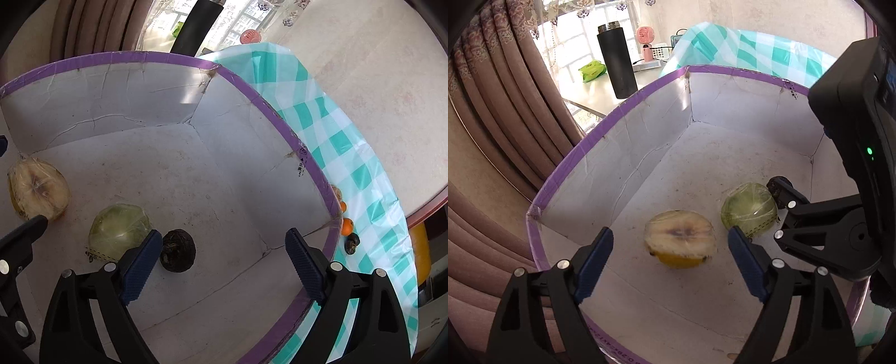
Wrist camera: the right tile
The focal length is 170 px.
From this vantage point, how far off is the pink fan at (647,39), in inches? The depth is 21.1 in.
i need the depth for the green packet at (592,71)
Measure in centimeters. Close to 62.5 cm.
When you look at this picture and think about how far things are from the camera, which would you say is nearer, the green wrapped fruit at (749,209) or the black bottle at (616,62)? The green wrapped fruit is nearer the lens.
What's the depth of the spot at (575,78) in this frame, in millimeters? Close to 844 mm.
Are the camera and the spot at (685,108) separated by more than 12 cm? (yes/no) Yes.
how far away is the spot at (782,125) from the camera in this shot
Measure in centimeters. Approximately 23.1 cm.
